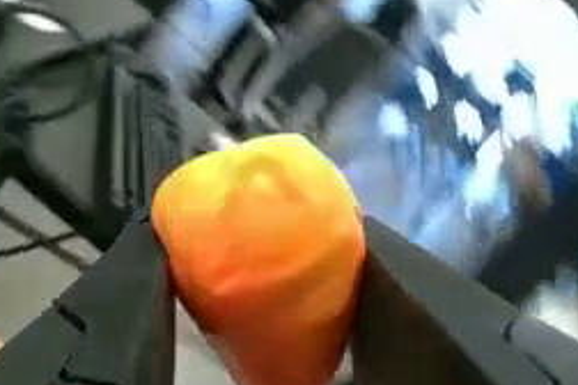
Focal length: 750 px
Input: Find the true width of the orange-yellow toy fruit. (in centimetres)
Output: 2.5
